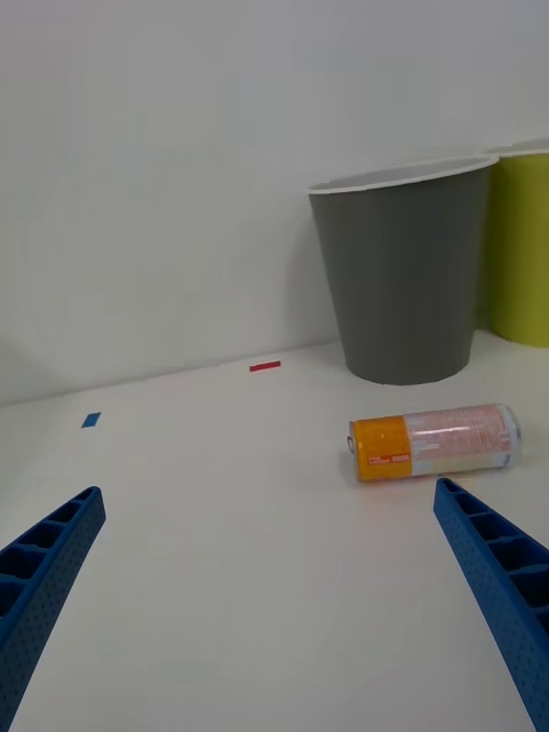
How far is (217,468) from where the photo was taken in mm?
451

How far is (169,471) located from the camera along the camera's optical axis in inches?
18.09

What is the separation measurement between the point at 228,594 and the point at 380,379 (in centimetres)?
31.4

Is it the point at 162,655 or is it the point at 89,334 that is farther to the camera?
the point at 89,334

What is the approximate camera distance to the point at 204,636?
0.963 ft

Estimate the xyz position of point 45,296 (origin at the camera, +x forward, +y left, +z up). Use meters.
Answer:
(0.621, 0.316, 0.099)

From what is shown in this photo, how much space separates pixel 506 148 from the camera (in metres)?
0.593

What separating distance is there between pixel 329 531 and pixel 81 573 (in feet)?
0.664

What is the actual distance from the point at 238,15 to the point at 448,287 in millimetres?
391

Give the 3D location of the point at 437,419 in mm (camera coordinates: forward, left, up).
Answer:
(372, -136, -42)

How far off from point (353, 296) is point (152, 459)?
0.938 feet

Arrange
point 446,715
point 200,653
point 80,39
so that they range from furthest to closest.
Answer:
point 80,39 > point 200,653 > point 446,715

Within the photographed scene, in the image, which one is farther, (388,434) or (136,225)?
(136,225)

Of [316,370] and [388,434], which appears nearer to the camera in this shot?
[388,434]

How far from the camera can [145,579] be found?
34.3cm

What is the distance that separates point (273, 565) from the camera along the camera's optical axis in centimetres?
33.3

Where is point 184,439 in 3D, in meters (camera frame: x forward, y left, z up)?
(0.511, 0.100, -0.081)

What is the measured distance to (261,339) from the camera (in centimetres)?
67.8

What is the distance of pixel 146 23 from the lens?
50.2cm

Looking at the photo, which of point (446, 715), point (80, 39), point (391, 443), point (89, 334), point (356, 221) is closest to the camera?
point (446, 715)

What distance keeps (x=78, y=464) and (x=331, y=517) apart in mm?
298

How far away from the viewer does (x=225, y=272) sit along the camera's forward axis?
0.630 metres

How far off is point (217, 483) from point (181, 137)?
41.9 centimetres
